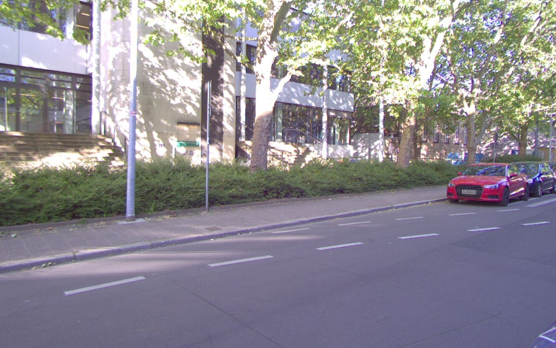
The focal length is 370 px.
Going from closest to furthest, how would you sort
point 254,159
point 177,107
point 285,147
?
1. point 254,159
2. point 177,107
3. point 285,147

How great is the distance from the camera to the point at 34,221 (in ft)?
22.6

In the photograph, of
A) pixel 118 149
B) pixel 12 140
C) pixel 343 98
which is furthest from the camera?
pixel 343 98

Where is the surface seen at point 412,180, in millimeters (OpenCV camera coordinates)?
(5981, 251, 16702)

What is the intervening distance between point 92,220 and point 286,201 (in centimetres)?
562

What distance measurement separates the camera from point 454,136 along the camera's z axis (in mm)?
56740

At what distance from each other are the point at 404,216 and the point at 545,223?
2996mm

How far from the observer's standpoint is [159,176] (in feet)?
30.4

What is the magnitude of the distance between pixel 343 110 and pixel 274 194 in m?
24.5

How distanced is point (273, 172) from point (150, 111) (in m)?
8.03

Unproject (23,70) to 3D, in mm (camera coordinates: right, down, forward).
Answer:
(-15033, -5868, 20478)

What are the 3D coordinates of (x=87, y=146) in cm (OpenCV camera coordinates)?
(-777, -109, 1443)

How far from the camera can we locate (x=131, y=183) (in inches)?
307

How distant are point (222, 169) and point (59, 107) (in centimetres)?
1578

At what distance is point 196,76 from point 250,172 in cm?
877

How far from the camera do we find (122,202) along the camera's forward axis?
317 inches

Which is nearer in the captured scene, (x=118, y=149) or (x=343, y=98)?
(x=118, y=149)

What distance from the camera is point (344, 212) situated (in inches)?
397

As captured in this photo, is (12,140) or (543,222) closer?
(543,222)

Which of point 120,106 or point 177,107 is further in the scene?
point 177,107

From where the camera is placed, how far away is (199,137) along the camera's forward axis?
1823 centimetres

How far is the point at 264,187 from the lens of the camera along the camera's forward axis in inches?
424

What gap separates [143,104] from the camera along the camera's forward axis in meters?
16.2
